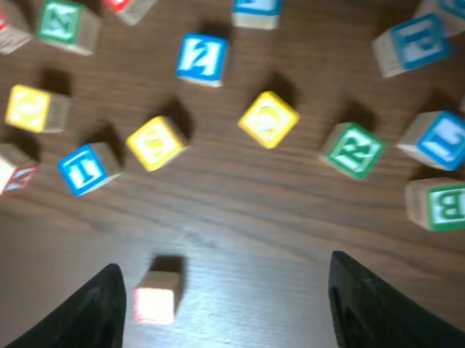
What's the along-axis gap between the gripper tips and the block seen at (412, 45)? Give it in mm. approximately 155 millimeters
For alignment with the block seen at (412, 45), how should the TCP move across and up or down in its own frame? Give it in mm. 127 millimeters to the right, then 54 millimeters up
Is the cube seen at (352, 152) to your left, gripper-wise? nope
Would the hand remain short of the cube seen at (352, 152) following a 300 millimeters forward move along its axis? nope
